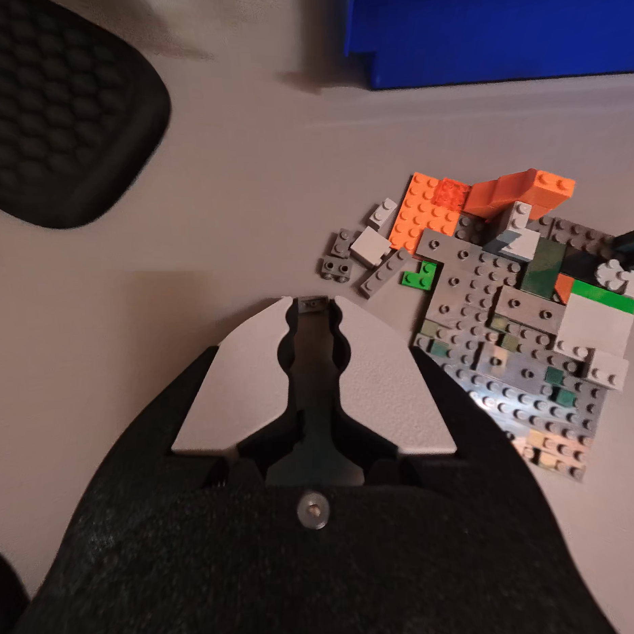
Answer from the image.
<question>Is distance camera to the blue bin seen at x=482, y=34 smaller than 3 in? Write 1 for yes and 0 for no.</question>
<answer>0</answer>
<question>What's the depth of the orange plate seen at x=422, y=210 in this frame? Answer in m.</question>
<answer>0.155 m</answer>
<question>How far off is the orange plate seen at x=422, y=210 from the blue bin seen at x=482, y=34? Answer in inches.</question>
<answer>3.5 in</answer>
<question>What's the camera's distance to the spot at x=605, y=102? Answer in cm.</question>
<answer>16.5 cm</answer>
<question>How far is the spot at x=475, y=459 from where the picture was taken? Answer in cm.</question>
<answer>6.2 cm</answer>
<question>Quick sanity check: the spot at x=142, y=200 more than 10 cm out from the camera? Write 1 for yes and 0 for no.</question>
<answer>1</answer>
